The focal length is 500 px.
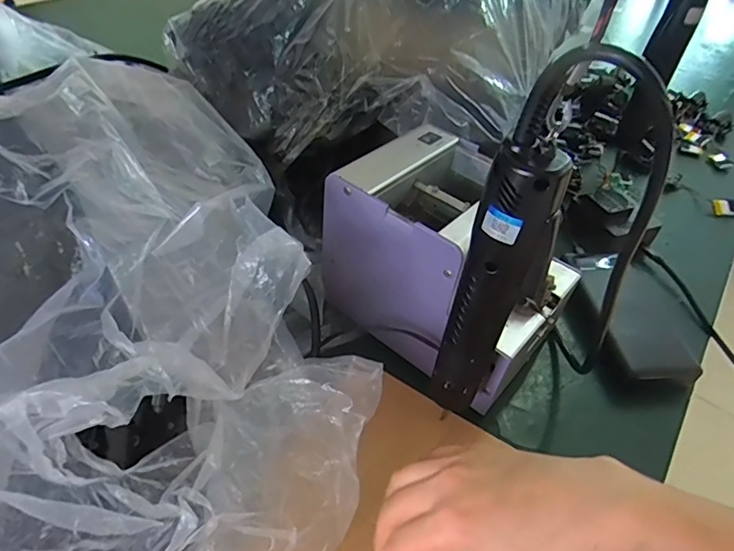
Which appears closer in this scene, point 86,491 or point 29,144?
point 86,491

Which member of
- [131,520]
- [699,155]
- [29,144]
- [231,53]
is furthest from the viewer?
[699,155]

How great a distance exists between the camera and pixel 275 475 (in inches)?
11.90

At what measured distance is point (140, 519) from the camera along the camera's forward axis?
252mm

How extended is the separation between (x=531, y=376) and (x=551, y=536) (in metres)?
0.210

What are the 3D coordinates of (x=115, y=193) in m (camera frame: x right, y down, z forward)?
(-0.160, -0.052, 0.322)

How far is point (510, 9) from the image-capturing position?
0.539m

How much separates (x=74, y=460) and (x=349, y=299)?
237 millimetres

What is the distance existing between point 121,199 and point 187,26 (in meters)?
0.236

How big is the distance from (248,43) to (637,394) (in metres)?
0.471

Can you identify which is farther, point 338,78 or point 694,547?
point 338,78

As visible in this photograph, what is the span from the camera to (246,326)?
34.7 centimetres

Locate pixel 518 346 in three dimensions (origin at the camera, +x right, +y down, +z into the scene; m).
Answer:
(0.110, 0.052, 0.366)

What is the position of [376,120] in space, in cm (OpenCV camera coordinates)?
(1.0, -16.0, 52.2)

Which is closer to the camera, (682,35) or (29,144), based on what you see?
(29,144)

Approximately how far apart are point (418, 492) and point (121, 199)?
0.256 m

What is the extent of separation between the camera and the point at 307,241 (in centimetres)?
50.9

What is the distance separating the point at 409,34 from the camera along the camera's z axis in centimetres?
49.7

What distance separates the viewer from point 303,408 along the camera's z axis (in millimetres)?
326

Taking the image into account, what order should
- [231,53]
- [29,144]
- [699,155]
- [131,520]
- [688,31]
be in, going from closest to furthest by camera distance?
1. [131,520]
2. [29,144]
3. [231,53]
4. [688,31]
5. [699,155]

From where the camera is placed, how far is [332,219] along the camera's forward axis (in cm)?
40.9

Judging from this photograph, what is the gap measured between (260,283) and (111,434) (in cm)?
13.8

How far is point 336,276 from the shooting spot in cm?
44.4
